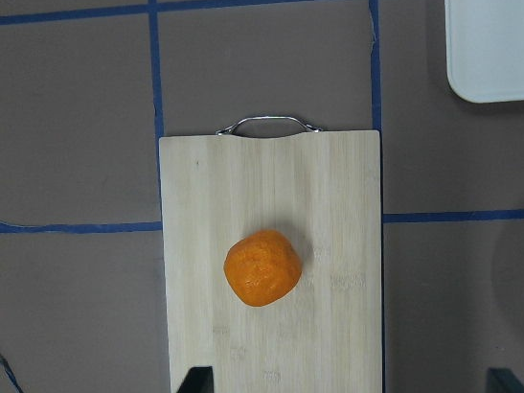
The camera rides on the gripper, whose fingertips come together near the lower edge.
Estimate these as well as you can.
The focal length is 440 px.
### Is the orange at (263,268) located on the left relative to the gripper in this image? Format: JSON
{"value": true}

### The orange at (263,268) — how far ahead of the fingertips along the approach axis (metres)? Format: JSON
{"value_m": 0.263}

